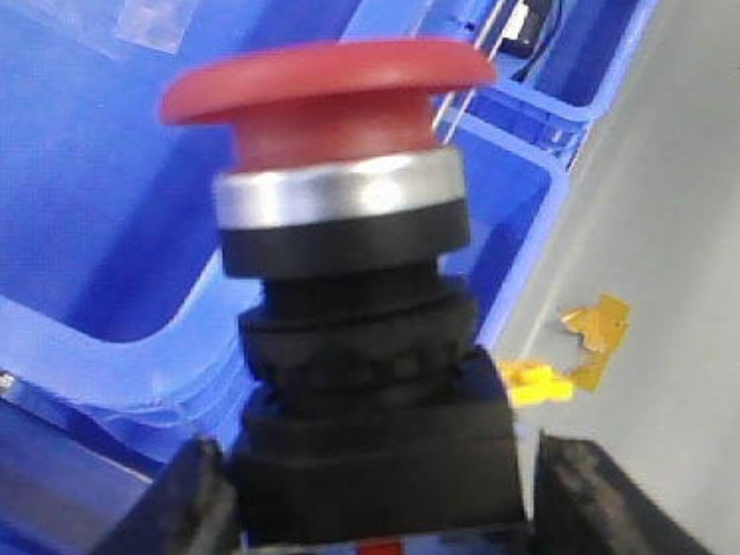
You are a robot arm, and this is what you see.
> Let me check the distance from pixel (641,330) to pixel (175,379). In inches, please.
35.9in
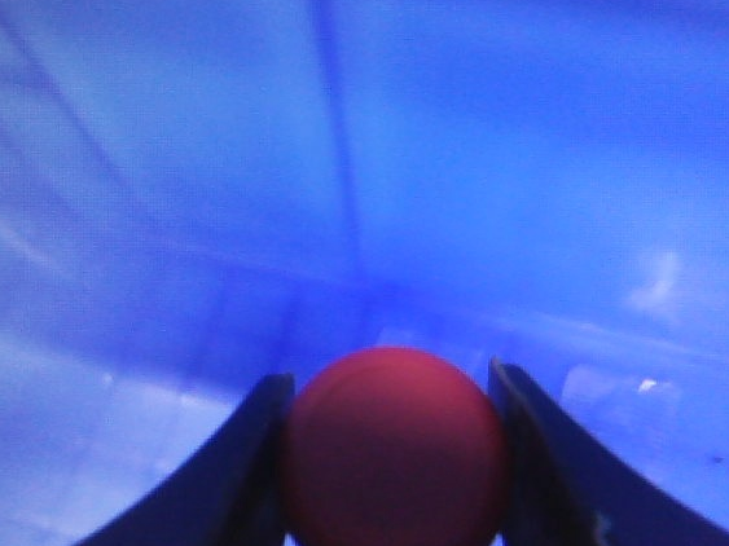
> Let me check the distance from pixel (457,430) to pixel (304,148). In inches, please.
2.5in
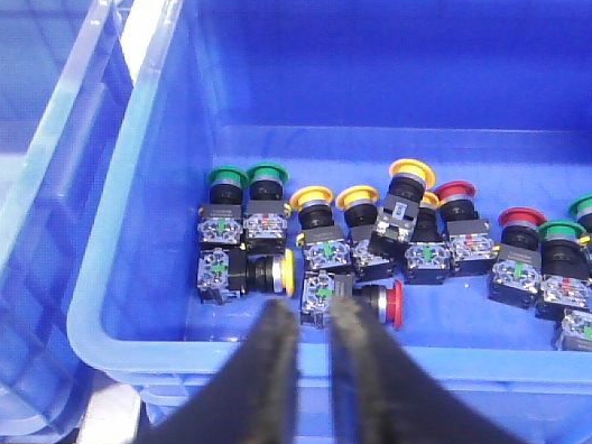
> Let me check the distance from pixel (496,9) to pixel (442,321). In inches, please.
9.8in
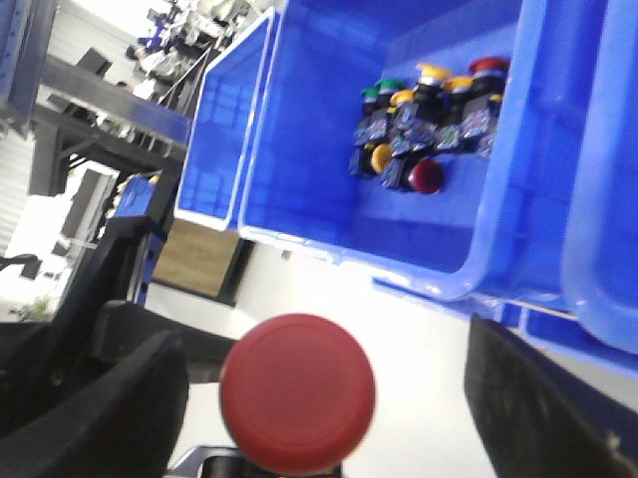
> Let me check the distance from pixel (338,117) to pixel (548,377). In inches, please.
24.3in
